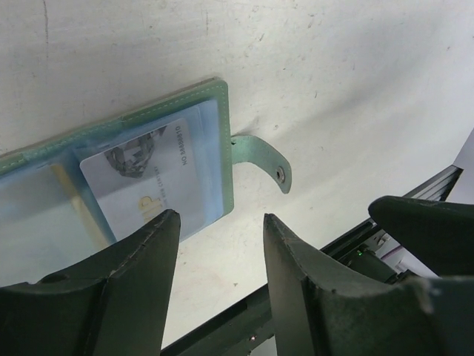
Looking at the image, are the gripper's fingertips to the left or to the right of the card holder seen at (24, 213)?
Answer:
right
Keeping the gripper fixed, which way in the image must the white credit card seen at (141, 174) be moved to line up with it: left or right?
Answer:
right
